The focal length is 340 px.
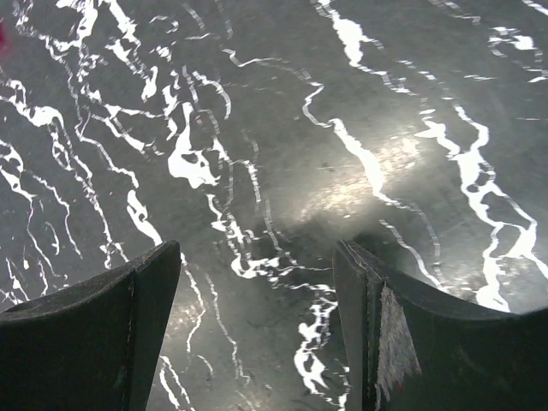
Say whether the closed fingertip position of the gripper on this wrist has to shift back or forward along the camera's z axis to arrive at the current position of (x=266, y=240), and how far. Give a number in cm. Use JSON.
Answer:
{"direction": "forward", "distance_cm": 5.8}

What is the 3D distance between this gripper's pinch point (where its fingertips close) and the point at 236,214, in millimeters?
68

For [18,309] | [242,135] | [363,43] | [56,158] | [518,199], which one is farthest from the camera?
[56,158]

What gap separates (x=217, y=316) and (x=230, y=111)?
0.434 ft

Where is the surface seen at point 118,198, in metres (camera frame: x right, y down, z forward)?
(-0.113, -0.008, 0.243)

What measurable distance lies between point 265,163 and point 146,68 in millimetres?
111

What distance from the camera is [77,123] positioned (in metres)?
0.253

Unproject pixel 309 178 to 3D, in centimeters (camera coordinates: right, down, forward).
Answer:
(2.1, -1.8, 19.8)

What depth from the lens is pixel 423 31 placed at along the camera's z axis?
17.7 centimetres

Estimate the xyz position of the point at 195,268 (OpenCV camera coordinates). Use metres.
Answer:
(-0.053, 0.040, 0.224)

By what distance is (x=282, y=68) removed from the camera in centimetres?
20.2

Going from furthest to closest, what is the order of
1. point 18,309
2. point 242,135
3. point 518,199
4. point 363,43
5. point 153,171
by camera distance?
point 153,171 > point 242,135 > point 363,43 > point 518,199 > point 18,309

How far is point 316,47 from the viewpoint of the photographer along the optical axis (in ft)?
0.640

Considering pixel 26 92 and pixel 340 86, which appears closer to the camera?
pixel 340 86

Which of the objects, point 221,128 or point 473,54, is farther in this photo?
point 221,128

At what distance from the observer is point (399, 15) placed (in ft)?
0.592

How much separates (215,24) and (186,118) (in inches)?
2.47

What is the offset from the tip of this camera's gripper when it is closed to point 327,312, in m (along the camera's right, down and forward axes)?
(0.039, 0.044, 0.048)

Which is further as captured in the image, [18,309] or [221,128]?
[221,128]

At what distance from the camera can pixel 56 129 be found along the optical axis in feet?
0.854

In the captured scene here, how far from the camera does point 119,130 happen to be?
24.1 centimetres

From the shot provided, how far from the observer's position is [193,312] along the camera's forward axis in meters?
0.226

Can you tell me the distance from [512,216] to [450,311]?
0.129 meters

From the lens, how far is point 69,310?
7.0 cm

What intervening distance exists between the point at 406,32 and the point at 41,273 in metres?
0.311

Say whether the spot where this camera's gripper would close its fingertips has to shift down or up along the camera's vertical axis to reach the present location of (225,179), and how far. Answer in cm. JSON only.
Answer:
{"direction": "up", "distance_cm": 3.5}

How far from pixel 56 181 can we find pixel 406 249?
259mm
